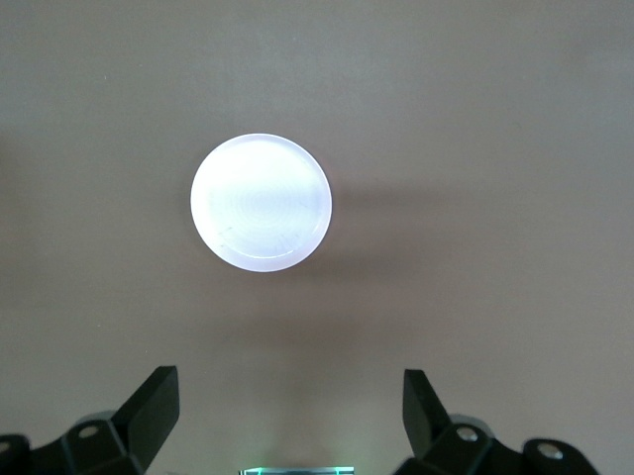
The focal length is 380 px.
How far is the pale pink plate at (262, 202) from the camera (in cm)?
50.0
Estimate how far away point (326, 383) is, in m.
0.600
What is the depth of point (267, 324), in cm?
57.0
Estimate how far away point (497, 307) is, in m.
0.570
